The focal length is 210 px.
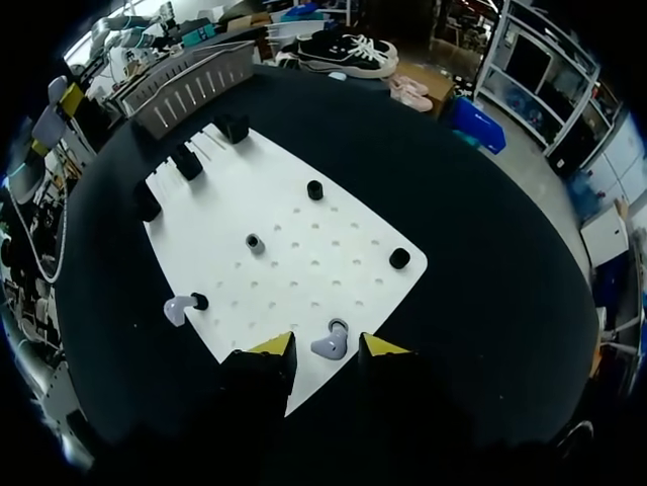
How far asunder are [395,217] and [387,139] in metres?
0.099

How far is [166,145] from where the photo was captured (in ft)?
0.730

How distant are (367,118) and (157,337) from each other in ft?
1.035

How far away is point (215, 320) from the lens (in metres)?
0.133

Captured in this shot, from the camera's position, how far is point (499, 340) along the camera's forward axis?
0.409ft

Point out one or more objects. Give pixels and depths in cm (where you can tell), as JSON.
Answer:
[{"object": "lavender earbud", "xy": [331, 347], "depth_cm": 9.7}, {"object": "grey slatted basket", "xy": [193, 85]}, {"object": "board", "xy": [294, 213], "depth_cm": 16.0}, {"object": "grey socket", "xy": [254, 244], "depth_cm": 14.5}]

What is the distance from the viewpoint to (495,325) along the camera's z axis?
0.130 metres

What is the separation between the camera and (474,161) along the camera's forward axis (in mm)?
190

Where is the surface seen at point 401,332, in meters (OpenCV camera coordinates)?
(0.051, 0.054, 0.134)

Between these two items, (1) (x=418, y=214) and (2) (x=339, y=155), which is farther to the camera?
(2) (x=339, y=155)

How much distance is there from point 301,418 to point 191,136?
1.134ft

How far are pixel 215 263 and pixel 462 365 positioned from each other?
20.4 cm

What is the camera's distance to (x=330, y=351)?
0.096m

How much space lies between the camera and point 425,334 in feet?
0.433

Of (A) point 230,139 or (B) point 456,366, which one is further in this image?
(A) point 230,139

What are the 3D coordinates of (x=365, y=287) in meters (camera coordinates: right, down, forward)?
(0.025, 0.022, 0.140)

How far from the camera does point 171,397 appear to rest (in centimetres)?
11.5

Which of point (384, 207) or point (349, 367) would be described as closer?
point (349, 367)
